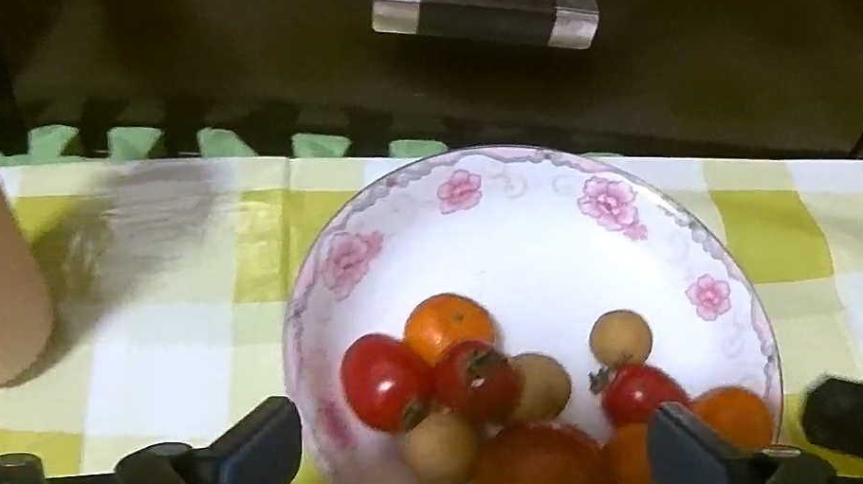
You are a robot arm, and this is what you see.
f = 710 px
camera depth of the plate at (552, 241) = 12.0 in
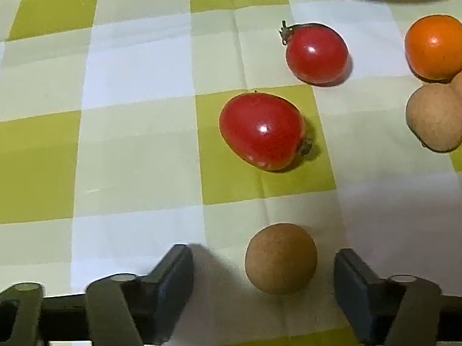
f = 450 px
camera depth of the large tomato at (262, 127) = 6.8 in
